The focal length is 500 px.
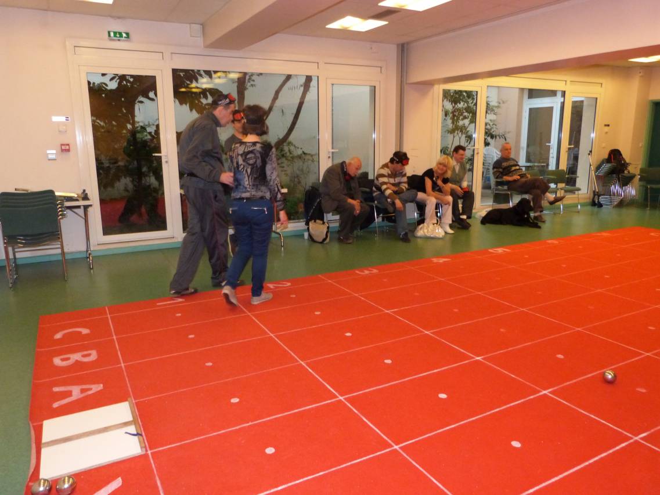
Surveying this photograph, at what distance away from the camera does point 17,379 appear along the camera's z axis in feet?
9.92

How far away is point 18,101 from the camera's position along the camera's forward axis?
5711 millimetres

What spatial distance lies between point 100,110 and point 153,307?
321 cm

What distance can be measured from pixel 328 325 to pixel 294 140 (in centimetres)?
443

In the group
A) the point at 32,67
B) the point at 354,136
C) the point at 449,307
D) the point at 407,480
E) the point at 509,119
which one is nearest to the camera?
the point at 407,480

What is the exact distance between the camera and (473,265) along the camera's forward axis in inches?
221

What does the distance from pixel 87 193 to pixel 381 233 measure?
4048 millimetres

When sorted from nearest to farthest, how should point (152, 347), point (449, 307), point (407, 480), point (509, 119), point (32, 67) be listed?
point (407, 480), point (152, 347), point (449, 307), point (32, 67), point (509, 119)

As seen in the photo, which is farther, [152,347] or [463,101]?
[463,101]

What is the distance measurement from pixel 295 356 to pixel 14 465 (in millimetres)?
1589

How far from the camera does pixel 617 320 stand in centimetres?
388

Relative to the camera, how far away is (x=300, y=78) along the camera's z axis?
7.43 m

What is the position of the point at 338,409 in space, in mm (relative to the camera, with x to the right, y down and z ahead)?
(45, 846, 2625)

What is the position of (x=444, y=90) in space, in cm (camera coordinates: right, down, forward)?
(199, -272, 873)

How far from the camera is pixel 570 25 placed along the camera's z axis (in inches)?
225

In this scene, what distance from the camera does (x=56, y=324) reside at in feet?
12.8

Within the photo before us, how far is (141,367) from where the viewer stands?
313cm

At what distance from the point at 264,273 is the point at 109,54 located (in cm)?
375

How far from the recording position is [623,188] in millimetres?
10664

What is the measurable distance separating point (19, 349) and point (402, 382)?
8.58 feet

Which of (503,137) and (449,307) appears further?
(503,137)

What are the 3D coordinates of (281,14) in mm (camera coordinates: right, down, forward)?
(-470, -2247, 4855)
